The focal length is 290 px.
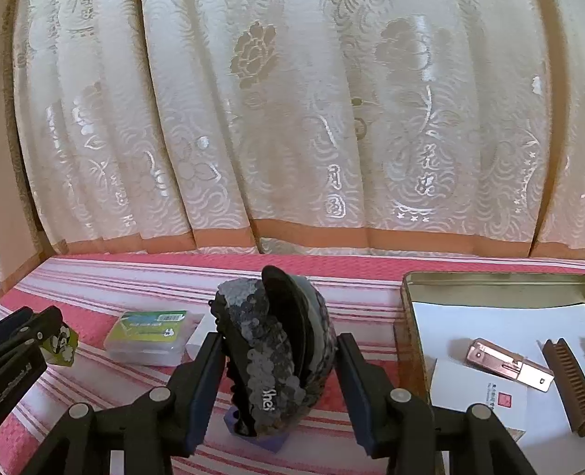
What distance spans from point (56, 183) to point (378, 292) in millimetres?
543

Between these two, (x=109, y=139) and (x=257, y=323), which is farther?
(x=109, y=139)

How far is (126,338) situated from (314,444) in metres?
0.17

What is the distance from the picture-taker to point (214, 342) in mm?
99

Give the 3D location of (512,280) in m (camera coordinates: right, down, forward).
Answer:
(0.219, 0.036, 0.218)

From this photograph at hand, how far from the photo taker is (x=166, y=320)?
22.8cm

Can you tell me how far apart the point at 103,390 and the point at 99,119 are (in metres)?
0.38

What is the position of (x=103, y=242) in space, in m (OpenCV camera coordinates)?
(-0.339, 0.002, 0.431)

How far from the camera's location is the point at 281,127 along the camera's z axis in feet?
1.05

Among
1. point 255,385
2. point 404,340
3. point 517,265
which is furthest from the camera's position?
point 517,265

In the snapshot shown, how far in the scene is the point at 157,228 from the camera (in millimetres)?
395

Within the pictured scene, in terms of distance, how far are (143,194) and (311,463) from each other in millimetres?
385

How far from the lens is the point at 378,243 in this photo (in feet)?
1.22

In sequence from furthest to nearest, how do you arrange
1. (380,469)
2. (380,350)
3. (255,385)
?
(380,350)
(380,469)
(255,385)

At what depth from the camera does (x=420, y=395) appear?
0.13 m

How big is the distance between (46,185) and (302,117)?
0.48 metres

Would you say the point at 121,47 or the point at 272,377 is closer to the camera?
the point at 272,377

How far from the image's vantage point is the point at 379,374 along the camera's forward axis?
82 mm

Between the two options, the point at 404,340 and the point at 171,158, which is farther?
the point at 171,158

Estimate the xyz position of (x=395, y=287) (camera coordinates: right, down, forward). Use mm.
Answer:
(114, 54, 298)

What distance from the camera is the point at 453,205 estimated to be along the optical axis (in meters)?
0.32

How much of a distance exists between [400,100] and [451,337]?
252mm

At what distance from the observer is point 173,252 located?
411 millimetres
